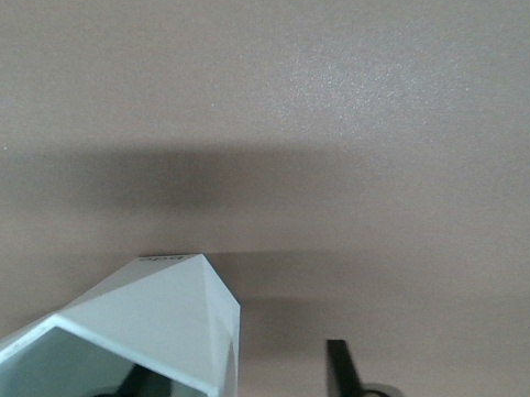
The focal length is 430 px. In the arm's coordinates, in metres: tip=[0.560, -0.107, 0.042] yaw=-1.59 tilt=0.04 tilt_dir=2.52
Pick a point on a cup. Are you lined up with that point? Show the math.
Cup: pixel (158, 313)
Spot straight below the gripper: (254, 312)
Gap right in the picture ≈ -0.028 m
Gap up in the picture ≈ 0.026 m
Picture right, in the arm's axes = (cos(yaw), sin(yaw)) = (cos(-1.59), sin(-1.59)) = (-0.019, -1.000)
Picture up, in the arm's axes = (-sin(yaw), cos(yaw)) = (1.000, -0.019)
Move = gap right × picture right + gap up × picture up = -0.028 × (-0.019, -1.000) + 0.026 × (1.000, -0.019) = (0.027, 0.028) m
New position = tip + move = (0.560, -0.107) + (0.027, 0.028) = (0.587, -0.079) m
Distance to move = √(0.027² + 0.028²) = 0.039 m
Lined up (within 0.02 m)? 0.039 ≥ 0.02, so no
